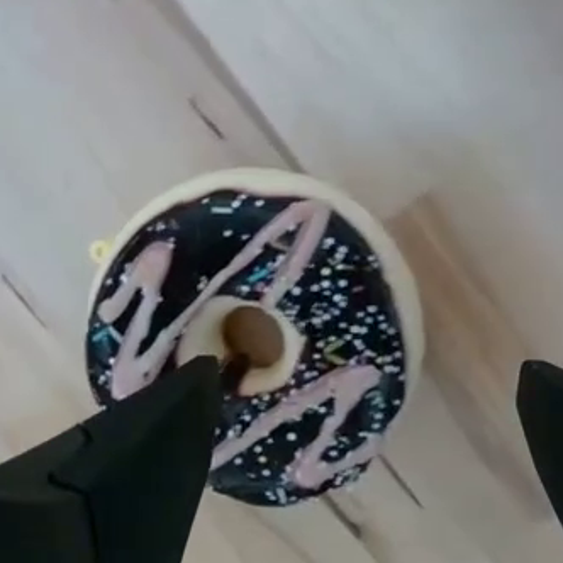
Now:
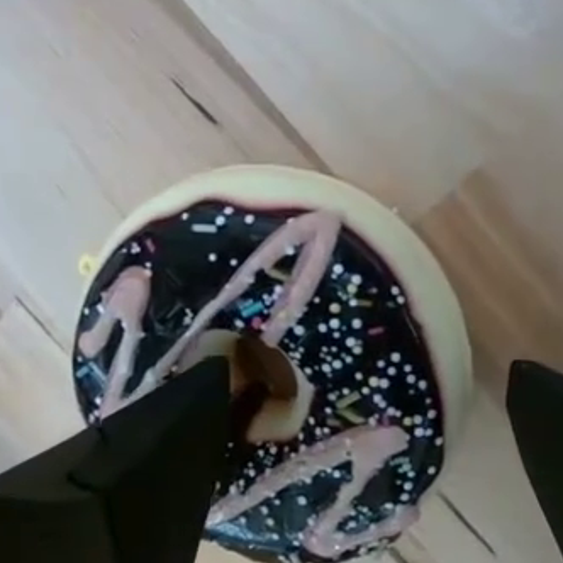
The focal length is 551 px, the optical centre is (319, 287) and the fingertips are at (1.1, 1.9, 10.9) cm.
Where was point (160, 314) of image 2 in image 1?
[177, 281]
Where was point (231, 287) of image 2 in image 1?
[241, 257]
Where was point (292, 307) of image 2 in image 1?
[291, 272]
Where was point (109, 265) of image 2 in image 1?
[134, 241]
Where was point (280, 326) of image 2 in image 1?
[280, 288]
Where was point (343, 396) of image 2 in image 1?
[329, 343]
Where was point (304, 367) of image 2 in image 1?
[298, 321]
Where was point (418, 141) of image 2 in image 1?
[383, 165]
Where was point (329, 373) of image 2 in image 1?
[319, 325]
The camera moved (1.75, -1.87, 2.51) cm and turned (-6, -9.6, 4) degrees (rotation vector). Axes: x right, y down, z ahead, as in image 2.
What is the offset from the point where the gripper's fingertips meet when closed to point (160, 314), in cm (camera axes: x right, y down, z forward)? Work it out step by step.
Same point in image 1: (177, 281)
Lens distortion: small
Without the rotation = (177, 281) rotated by (6, 9.6, -4) degrees = (270, 230)
Parallax in x = 270 - 160 = 110 px
Pixels from centre = 270 - 319 = -49 px
Depth = (focal length * move right - pixels from centre * move ahead) / parallax = (551 * 1.75 - (-49) * 2.51) / 110 = (964.25 - (-122.99)) / 110 = 1087.24 / 110 = 9.9 cm
Right of the camera = (x - centre x) * depth / focal length = (160 - 319) * 9.9 / 551 = -2.9 cm
Down from the camera = (y - centre y) * depth / focal length = (314 - 287) * 9.9 / 551 = 0.5 cm
Offset = (right, down, depth) - fingertips = (-2.9, 0.5, 9.9) - (1.1, 1.9, 10.9) = (-4.0, -1.4, -1.0) cm
Between the fingers? maybe
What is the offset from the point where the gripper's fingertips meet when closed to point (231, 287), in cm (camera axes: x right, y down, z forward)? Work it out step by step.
Same point in image 1: (241, 257)
Lens distortion: small
Without the rotation = (241, 257) rotated by (6, 9.6, -4) degrees = (330, 201)
Parallax in x = 330 - 231 = 99 px
Pixels from centre = 330 - 319 = 11 px
Depth = (focal length * move right - pixels from centre * move ahead) / parallax = (551 * 1.75 - 11 * 2.51) / 99 = (964.25 - 27.61) / 99 = 936.64 / 99 = 9.5 cm
Right of the camera = (x - centre x) * depth / focal length = (231 - 319) * 9.5 / 551 = -1.5 cm
Down from the camera = (y - centre y) * depth / focal length = (287 - 287) * 9.5 / 551 = 0.0 cm
Offset = (right, down, depth) - fingertips = (-1.5, 0.0, 9.5) - (1.1, 1.9, 10.9) = (-2.6, -1.9, -1.4) cm
Between the fingers? no
